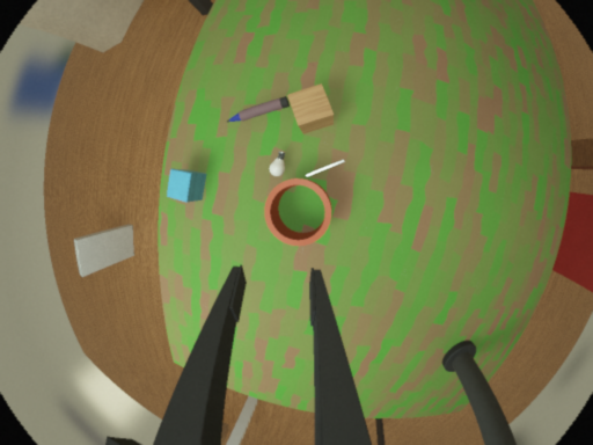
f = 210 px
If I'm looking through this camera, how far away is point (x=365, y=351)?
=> 360 mm
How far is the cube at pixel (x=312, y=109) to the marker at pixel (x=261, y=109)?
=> 91 mm
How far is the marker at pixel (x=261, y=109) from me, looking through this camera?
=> 298 mm
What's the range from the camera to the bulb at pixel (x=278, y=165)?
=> 305 mm
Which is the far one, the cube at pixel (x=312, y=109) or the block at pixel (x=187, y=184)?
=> the block
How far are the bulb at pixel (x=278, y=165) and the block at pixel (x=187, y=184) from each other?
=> 152 mm
